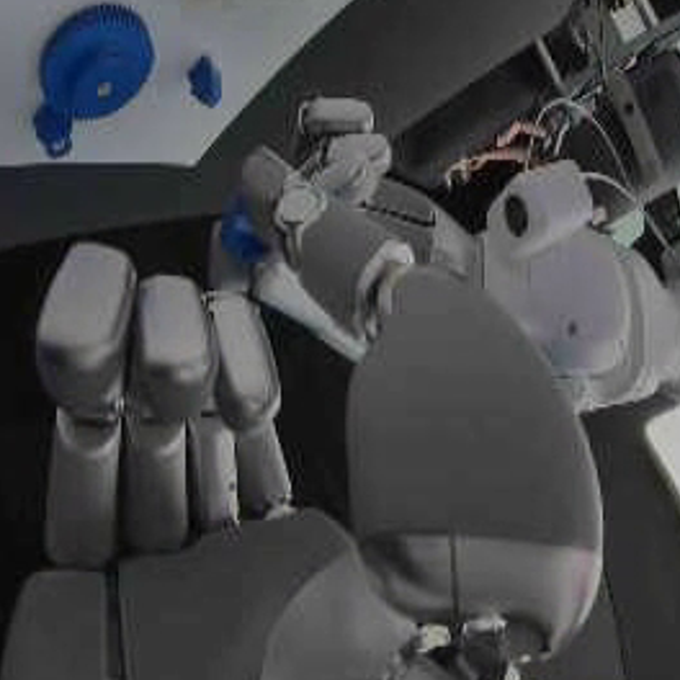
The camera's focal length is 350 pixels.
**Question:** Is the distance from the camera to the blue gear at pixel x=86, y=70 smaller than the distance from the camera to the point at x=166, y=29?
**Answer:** Yes.

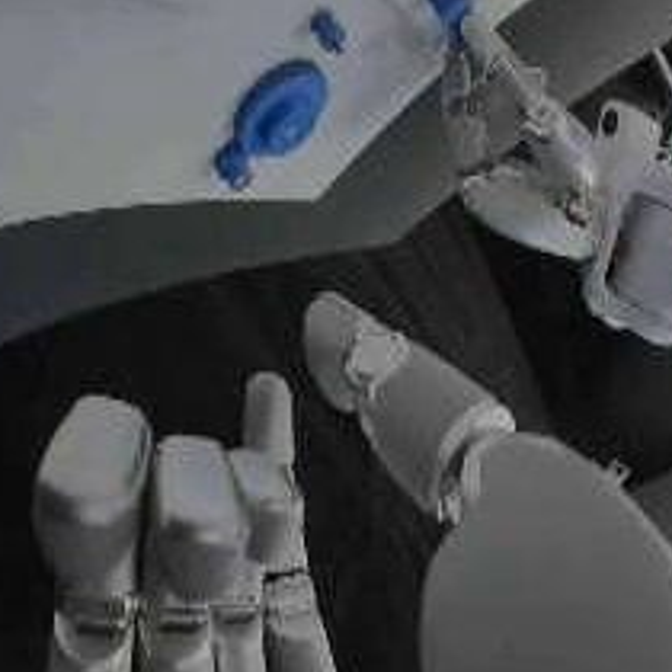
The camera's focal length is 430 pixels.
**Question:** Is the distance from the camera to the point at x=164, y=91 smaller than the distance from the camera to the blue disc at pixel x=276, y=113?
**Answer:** Yes.

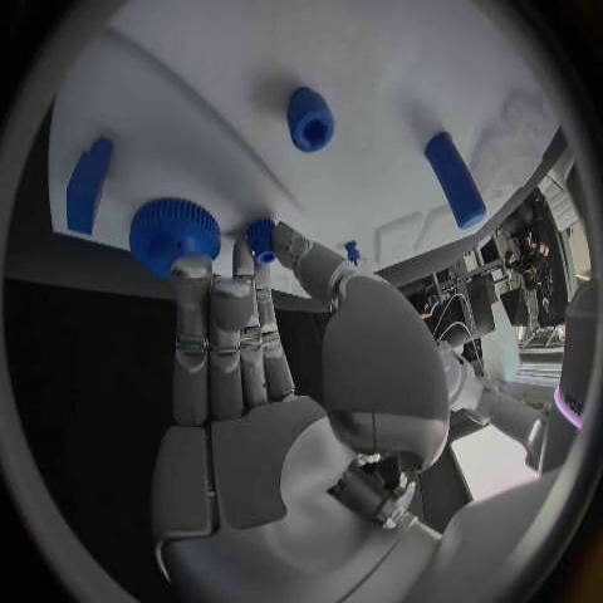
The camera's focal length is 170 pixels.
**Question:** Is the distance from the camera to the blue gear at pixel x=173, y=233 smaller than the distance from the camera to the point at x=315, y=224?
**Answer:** Yes.

